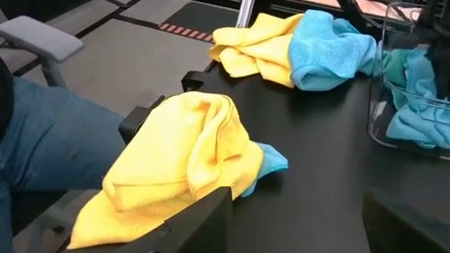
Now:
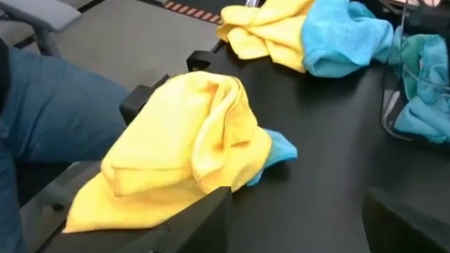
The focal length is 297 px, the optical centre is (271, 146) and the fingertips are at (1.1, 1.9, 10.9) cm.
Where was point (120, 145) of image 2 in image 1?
[120, 163]
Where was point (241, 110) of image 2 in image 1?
[232, 126]
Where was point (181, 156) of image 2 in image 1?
[177, 171]
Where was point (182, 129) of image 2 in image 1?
[177, 145]
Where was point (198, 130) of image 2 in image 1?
[193, 146]
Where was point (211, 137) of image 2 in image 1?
[205, 152]
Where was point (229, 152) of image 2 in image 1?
[222, 166]
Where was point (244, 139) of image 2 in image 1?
[236, 152]
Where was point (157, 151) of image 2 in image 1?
[155, 167]
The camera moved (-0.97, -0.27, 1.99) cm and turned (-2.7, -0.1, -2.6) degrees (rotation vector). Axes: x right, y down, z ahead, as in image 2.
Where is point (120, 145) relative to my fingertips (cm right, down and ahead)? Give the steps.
Same point in image 1: (120, 163)
Lens distortion: small
Corrected for the turn = (120, 163) rotated by (2.7, 0.1, 2.6) degrees = (121, 142)
Parallax in y = 142 - 145 = -3 px, too small to triangulate
Depth by eye: about 28.2 cm
Right of the camera: about -14.5 cm
Down from the camera: about -0.1 cm
Offset = (right, down, depth) - fingertips = (-14.5, -0.1, 28.2) - (1.1, 1.9, 10.9) = (-15.6, -2.0, 17.3) cm
Would the fingertips close on that exact spot? no
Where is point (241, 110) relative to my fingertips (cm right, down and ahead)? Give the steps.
Same point in image 1: (232, 126)
Lens distortion: small
Corrected for the turn = (232, 126) rotated by (2.7, 0.1, 2.6) degrees = (234, 110)
Parallax in x = 234 - 241 = -7 px, too small to triangulate
Depth by eye: about 31.6 cm
Right of the camera = (x - centre x) * depth / focal length = (241 - 271) * 31.6 / 297 = -3.2 cm
Down from the camera = (y - centre y) * depth / focal length = (110 - 146) * 31.6 / 297 = -3.8 cm
Offset = (right, down, depth) - fingertips = (-3.2, -3.8, 31.6) - (1.1, 1.9, 10.9) = (-4.3, -5.7, 20.7) cm
Would the fingertips close on that exact spot? no
